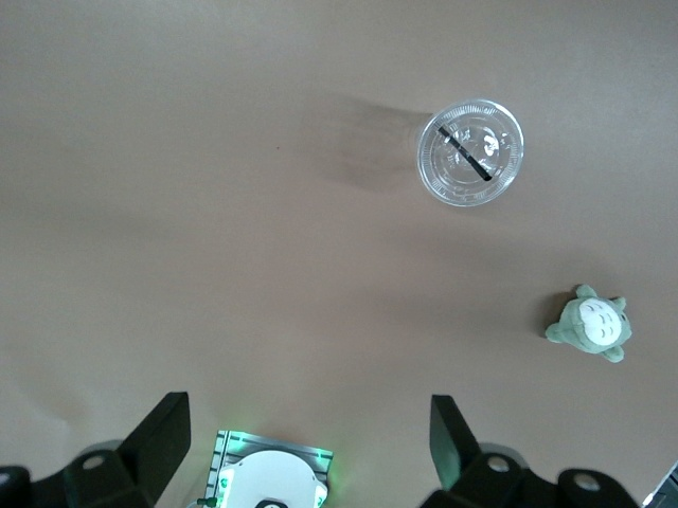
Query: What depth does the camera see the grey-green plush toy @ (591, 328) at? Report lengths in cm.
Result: 53.3
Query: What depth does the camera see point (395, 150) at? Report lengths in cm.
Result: 51.3
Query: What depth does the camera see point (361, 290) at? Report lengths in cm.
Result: 58.3
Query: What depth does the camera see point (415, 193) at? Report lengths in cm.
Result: 53.3
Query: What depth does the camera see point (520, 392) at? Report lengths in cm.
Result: 64.8
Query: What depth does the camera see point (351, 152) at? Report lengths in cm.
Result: 51.4
